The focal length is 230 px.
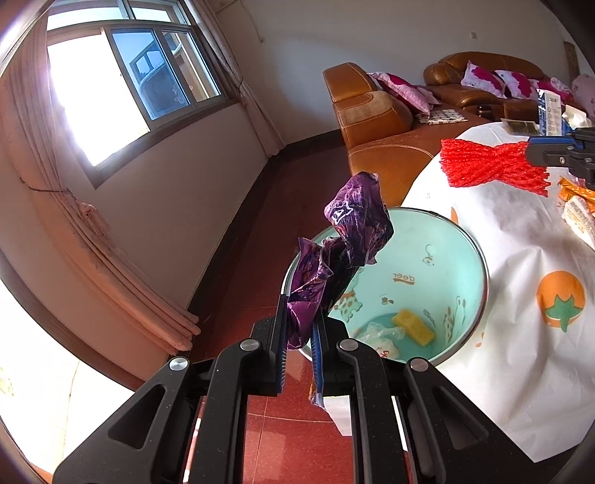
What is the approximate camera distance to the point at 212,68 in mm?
1681

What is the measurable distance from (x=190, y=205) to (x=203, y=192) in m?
0.169

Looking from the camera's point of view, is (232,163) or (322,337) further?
(232,163)

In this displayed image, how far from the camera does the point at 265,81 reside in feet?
6.860

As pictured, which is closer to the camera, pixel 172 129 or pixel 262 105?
pixel 172 129

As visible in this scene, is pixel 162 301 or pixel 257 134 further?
pixel 257 134

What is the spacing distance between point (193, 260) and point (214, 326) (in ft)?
1.283

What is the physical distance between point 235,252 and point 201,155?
71.9 centimetres

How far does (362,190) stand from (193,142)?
1524mm

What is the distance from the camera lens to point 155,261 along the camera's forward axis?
37.11 inches

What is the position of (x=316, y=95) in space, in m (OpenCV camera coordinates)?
(0.210, -1.674, 2.182)

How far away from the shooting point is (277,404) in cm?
67.6

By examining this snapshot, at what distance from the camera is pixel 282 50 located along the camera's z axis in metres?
1.839

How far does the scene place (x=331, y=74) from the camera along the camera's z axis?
1.281m

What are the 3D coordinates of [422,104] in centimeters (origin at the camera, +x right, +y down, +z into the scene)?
(80.7, -91.0, 111.8)

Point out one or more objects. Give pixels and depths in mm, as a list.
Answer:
- crumpled purple foil wrapper (350, 238): 134 mm
- yellow block (413, 326): 352 mm
- mint-green cartoon-printed waste bin (465, 238): 203 mm

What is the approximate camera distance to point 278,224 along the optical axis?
1.619 m

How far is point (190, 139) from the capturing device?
1.301m
